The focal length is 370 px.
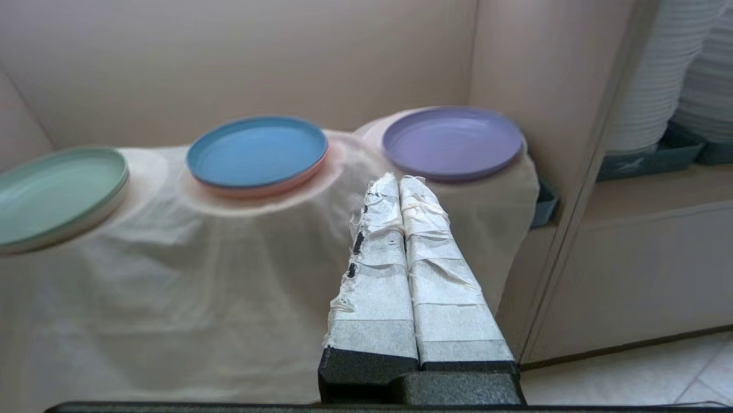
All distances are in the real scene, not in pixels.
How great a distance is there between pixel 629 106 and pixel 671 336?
0.57m

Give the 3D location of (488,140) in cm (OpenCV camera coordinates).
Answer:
(17.9, -10.5, 54.9)

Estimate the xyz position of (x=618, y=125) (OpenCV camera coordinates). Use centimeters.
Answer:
(37.6, -13.0, 55.2)

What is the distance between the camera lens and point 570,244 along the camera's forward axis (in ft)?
1.77

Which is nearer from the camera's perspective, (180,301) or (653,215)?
(180,301)

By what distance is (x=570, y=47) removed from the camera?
1.446ft

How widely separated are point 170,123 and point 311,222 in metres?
0.42

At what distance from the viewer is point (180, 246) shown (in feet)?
1.46

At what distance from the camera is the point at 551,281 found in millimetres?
586

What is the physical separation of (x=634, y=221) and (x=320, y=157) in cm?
46.0

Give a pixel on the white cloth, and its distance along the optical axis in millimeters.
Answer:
(172,275), 440 millimeters

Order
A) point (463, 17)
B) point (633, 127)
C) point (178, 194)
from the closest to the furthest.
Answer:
point (178, 194)
point (633, 127)
point (463, 17)

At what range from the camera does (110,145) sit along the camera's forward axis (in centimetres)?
70.1

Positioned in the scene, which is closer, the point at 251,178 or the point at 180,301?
the point at 180,301

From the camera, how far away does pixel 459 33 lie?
690 millimetres

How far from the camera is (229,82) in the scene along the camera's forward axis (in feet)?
2.21

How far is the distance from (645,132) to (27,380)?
2.971 ft

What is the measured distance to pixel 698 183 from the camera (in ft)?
1.89
